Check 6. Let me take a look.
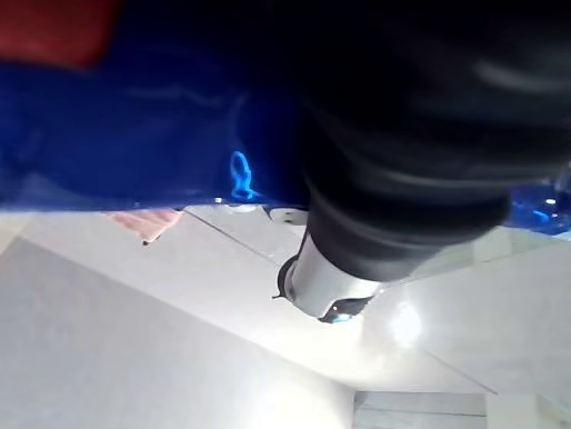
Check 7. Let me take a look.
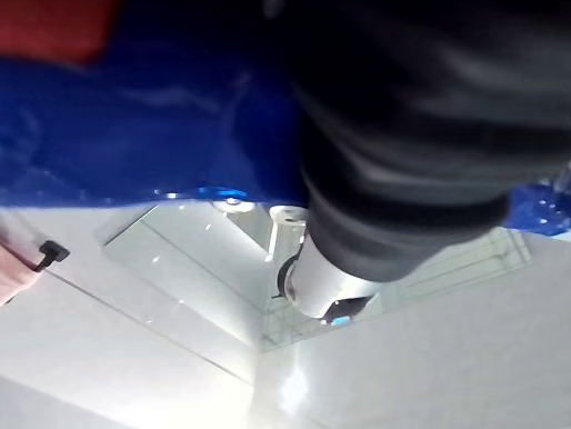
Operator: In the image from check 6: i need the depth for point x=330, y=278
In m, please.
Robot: 0.08
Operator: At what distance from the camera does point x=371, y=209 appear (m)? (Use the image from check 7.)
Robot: 0.06
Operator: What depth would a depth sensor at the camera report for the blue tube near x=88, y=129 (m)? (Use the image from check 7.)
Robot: 0.06
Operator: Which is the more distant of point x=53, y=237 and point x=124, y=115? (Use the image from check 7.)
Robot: point x=53, y=237
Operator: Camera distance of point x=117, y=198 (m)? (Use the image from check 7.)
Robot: 0.07
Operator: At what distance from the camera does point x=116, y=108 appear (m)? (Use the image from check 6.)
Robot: 0.06
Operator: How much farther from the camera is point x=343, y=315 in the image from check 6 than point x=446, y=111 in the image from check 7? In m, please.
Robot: 0.07
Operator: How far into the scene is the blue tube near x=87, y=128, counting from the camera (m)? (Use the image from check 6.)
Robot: 0.06
